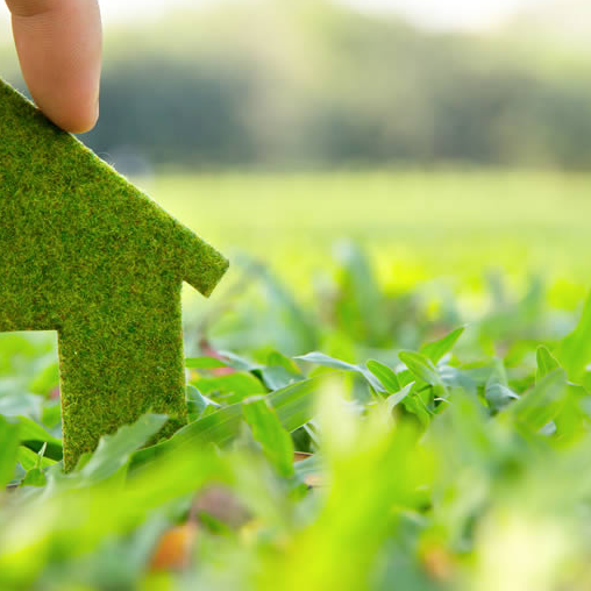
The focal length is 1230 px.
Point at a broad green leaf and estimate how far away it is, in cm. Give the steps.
Location: (232, 418)
Edge pixels: (132, 460), (322, 383)
Size in the image = sqrt((322 - 132)^2 + (460 - 383)^2) = 205 px
Real size: about 2.8 cm
Distance from the camera = focal length * real size / size in the image = 1230 * 2.8 / 205 = 16.8 cm
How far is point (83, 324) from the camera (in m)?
0.186
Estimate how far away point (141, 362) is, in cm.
18.5
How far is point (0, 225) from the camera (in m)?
0.186
